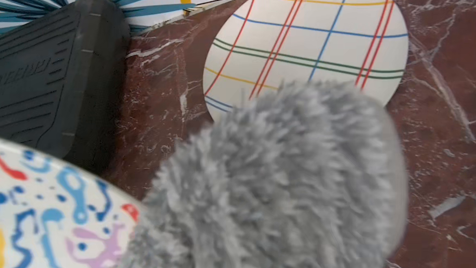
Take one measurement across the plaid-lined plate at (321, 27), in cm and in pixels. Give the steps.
Actual size ≈ 25.4 cm
Edge pixels: (209, 51), (407, 33)
Apparent size = √((407 − 209)² + (51 − 33)²) = 199 px
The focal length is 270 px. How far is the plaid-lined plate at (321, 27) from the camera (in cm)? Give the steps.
Distance = focal length × actual size / apparent size = 270 × 25.4 / 199 = 34.5 cm
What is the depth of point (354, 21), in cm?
34.5
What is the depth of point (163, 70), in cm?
44.0
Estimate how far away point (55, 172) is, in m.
0.088
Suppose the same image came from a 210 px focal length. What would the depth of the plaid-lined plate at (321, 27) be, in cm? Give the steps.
Distance = focal length × actual size / apparent size = 210 × 25.4 / 199 = 26.8 cm
